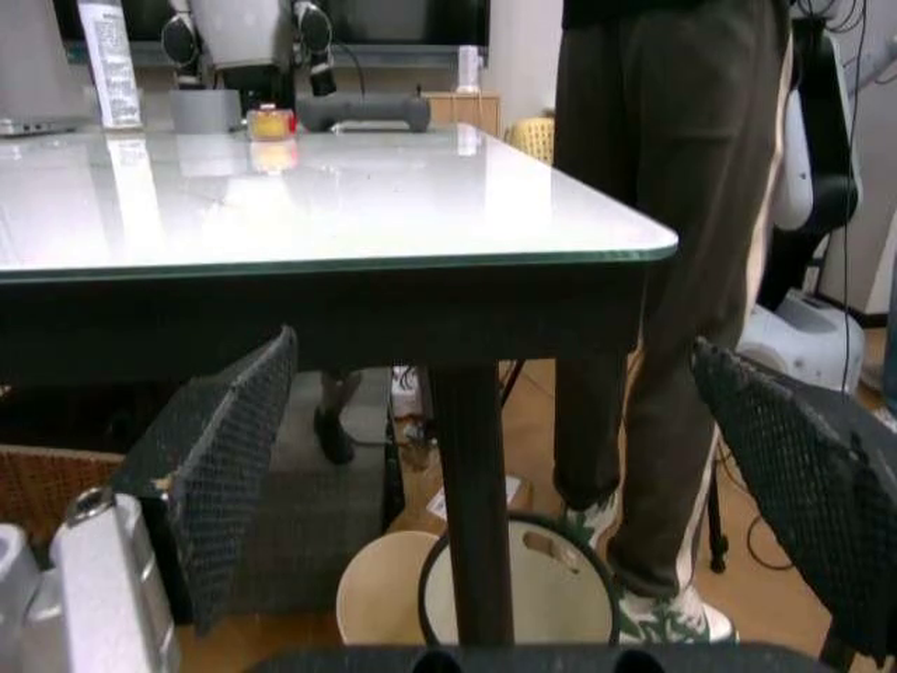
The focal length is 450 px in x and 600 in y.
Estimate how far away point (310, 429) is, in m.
1.35
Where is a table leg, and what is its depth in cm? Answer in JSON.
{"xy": [466, 391], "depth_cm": 30.1}
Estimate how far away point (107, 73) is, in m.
0.68
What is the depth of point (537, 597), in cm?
61.5
